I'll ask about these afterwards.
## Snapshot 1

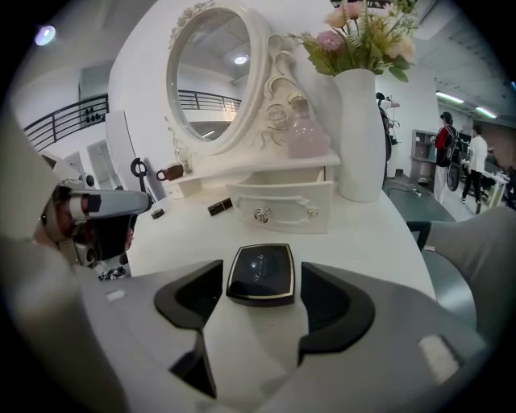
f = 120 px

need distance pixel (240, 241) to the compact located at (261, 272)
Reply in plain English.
The real-world distance between pixel (240, 241) and the compact located at (261, 272) is approximately 8.6 cm.
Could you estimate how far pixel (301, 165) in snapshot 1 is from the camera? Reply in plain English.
The scene depth at pixel (301, 165) in snapshot 1 is 19.0 cm.
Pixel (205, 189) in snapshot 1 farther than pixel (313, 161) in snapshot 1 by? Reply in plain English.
Taking pixel (313, 161) in snapshot 1 as the reference, pixel (205, 189) in snapshot 1 is farther away by 35.8 cm.
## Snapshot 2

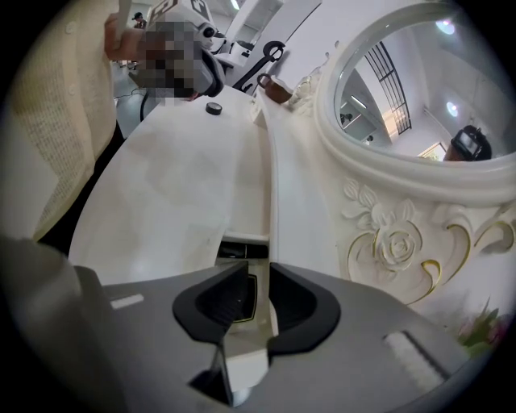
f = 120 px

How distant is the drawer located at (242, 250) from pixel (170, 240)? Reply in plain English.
The distance separating pixel (170, 240) and the drawer located at (242, 250) is roughly 10.7 cm.
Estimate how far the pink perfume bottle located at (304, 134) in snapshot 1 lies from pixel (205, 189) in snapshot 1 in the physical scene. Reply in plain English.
The vector from pixel (205, 189) in snapshot 1 to the pink perfume bottle located at (304, 134) in snapshot 1 has a length of 49.3 cm.
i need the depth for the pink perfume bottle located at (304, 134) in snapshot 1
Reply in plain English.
In camera coordinates, the pink perfume bottle located at (304, 134) in snapshot 1 has a depth of 19.0 cm.
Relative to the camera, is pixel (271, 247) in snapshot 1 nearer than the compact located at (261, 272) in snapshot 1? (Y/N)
N
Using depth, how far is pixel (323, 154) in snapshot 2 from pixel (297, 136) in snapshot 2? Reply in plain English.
Measured in 3D, the distance from pixel (323, 154) in snapshot 2 to pixel (297, 136) in snapshot 2 is 11.5 cm.
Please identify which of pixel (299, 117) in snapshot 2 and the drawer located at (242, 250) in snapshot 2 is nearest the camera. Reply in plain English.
From the camera's viewpoint, the closer of pixel (299, 117) in snapshot 2 and the drawer located at (242, 250) in snapshot 2 is the drawer located at (242, 250) in snapshot 2.
